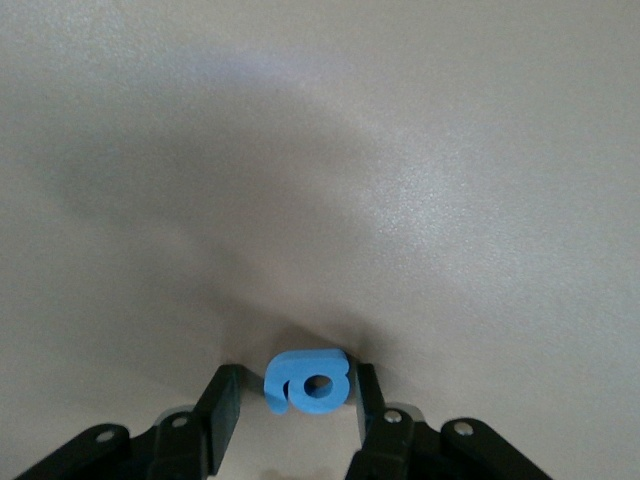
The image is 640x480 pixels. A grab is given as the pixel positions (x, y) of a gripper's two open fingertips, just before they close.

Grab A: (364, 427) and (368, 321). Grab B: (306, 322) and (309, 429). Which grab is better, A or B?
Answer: B

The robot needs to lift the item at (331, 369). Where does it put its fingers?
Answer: [[306, 323], [308, 429]]

